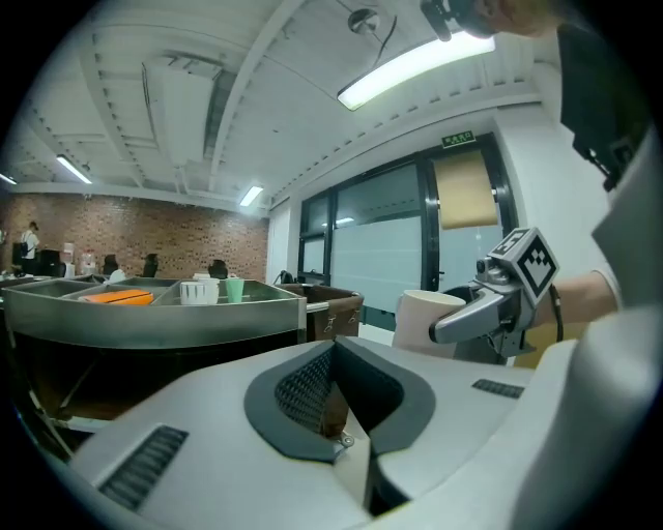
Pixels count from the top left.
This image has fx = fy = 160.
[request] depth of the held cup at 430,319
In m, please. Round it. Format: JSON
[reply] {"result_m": 0.14}
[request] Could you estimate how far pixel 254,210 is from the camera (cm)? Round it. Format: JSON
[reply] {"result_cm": 401}
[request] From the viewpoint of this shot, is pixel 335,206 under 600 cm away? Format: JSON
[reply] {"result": true}
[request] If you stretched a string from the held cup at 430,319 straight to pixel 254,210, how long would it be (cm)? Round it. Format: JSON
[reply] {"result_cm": 476}
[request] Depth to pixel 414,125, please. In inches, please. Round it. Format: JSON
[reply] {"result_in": 50}
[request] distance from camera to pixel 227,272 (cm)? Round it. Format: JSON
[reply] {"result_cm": 260}
